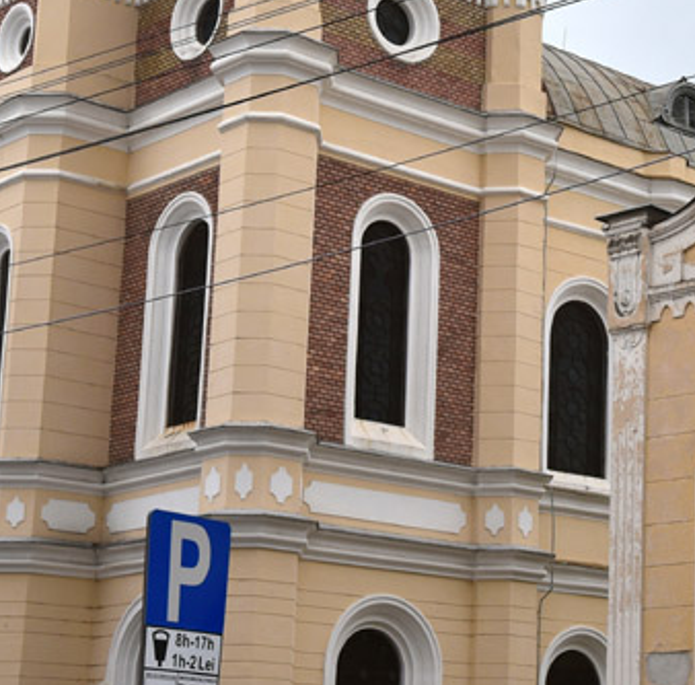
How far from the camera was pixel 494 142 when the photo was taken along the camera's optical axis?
103ft

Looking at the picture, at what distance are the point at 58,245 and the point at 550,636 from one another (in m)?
9.65

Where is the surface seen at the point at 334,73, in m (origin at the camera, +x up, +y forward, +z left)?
(3.82, 27.64, 0.19)

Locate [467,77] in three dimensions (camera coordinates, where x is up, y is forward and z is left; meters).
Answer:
(4.28, 31.51, -1.94)

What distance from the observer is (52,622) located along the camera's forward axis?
29.2 meters

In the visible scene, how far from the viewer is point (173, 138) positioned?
30.2m

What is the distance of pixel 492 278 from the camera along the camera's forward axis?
30.8m

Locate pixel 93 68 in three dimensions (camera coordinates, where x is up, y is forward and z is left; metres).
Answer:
(4.36, 31.06, 4.05)

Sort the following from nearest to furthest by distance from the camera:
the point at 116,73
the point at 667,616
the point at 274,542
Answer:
1. the point at 667,616
2. the point at 274,542
3. the point at 116,73

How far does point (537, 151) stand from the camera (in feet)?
104

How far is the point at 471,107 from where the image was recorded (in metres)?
31.3

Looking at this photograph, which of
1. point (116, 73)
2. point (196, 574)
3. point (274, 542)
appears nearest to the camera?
point (196, 574)

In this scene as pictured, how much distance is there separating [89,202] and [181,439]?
14.8 ft

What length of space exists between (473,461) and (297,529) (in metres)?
4.36

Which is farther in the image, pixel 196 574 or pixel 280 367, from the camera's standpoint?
pixel 280 367

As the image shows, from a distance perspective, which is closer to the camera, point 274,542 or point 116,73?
point 274,542

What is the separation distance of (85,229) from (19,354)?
2.31 metres

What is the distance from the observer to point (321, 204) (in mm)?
28662

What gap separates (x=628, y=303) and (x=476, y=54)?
33.1 ft

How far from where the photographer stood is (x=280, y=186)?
27773 mm

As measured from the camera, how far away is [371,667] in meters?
28.6

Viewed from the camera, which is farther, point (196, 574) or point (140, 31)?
point (140, 31)

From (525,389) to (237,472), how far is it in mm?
5685
